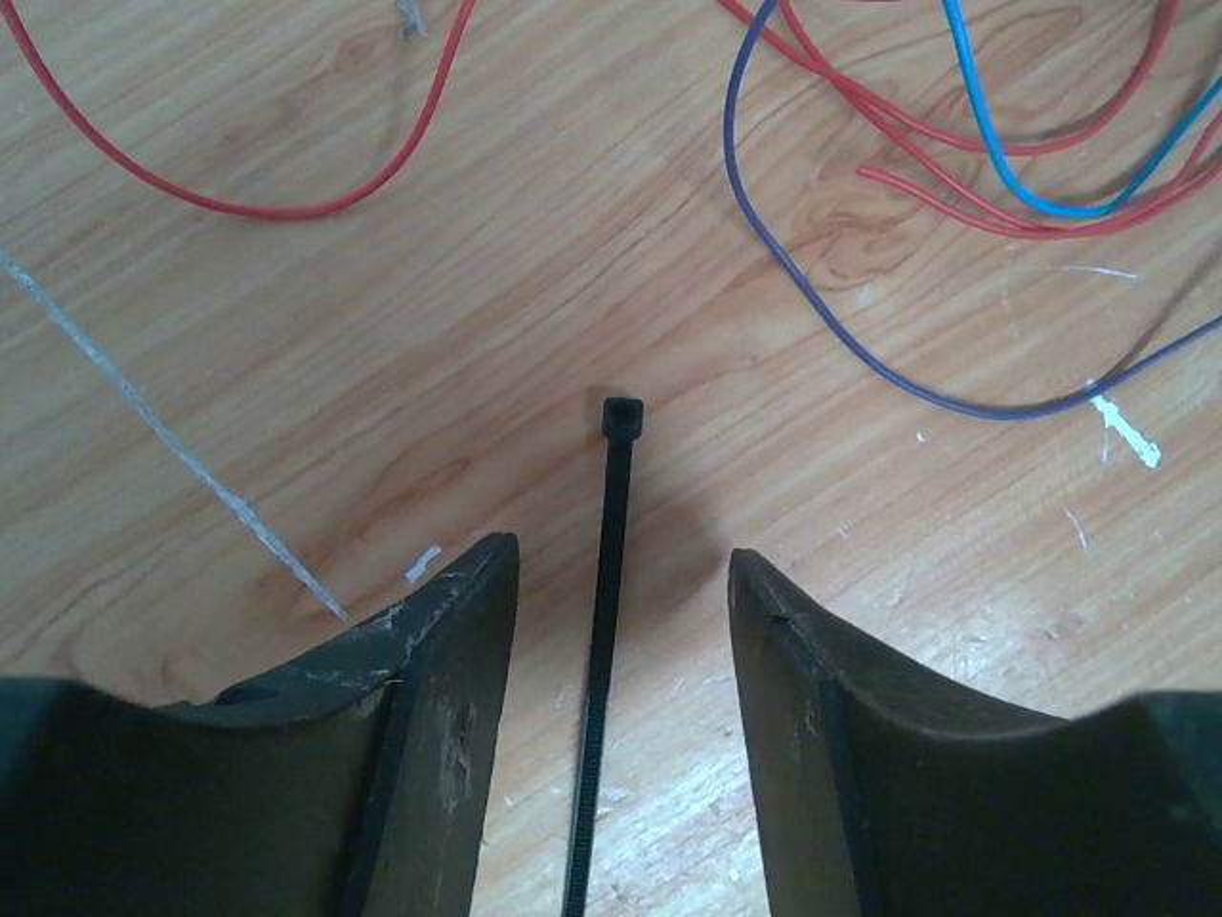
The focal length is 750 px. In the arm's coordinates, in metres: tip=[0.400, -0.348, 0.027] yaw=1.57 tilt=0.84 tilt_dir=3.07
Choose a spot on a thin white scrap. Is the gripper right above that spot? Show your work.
Thin white scrap: pixel (1148, 449)
Where the gripper would land: (617, 553)
Gap right in the picture ~ 0.121 m
Gap up in the picture ~ 0.024 m
Picture right, in the arm's axes = (cos(yaw), sin(yaw)) = (cos(1.57), sin(1.57)) = (0.001, 1.000)
Picture up, in the arm's axes = (-sin(yaw), cos(yaw)) = (-1.000, 0.001)
Move = gap right * picture right + gap up * picture up = 0.121 * (0.001, 1.000) + 0.024 * (-1.000, 0.001) = (-0.024, 0.121) m
Goal = tip + move = (0.400, -0.348) + (-0.024, 0.121) = (0.376, -0.227) m
Distance to move = sqrt((-0.024)**2 + 0.121**2) = 0.123 m
Lined up (within 0.02 m)? 0.123 >= 0.02, so no
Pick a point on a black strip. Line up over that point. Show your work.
Black strip: pixel (621, 411)
Where the gripper would land: (617, 553)
Gap right in the picture ~ 0.000 m
Gap up in the picture ~ 0.029 m
Picture right, in the arm's axes = (cos(yaw), sin(yaw)) = (cos(1.57), sin(1.57)) = (0.001, 1.000)
Picture up, in the arm's axes = (-sin(yaw), cos(yaw)) = (-1.000, 0.001)
Move = gap right * picture right + gap up * picture up = 0.000 * (0.001, 1.000) + 0.029 * (-1.000, 0.001) = (-0.029, 0.000) m
Goal = tip + move = (0.400, -0.348) + (-0.029, 0.000) = (0.371, -0.348) m
Distance to move = sqrt((-0.029)**2 + 0.000**2) = 0.029 m
Lined up already (within 0.02 m)? 0.029 >= 0.02, so no
